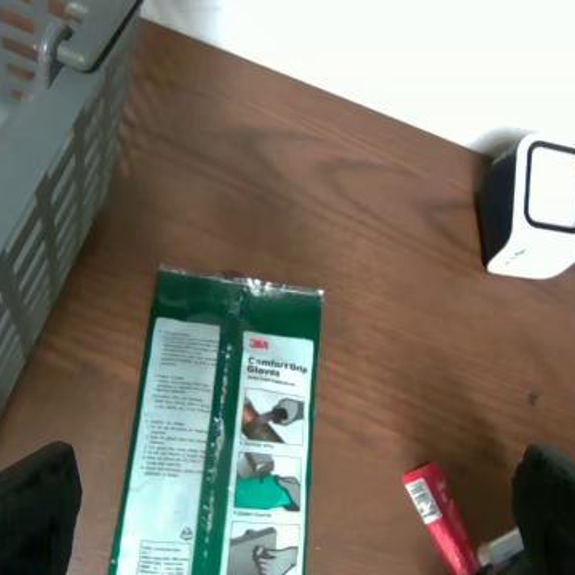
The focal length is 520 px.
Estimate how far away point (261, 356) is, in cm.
43.1
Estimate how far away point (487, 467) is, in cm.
45.7
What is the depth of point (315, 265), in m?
0.478
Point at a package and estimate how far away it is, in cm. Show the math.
Location: (213, 516)
Opposite edges: (136, 420), (310, 443)
Span in the image = sqrt((310 - 136)^2 + (443 - 420)^2) = 176 px
Real span ≈ 13.6 cm
Distance from the camera = focal length * real span / span in the image = 520 * 13.6 / 176 = 40.2 cm
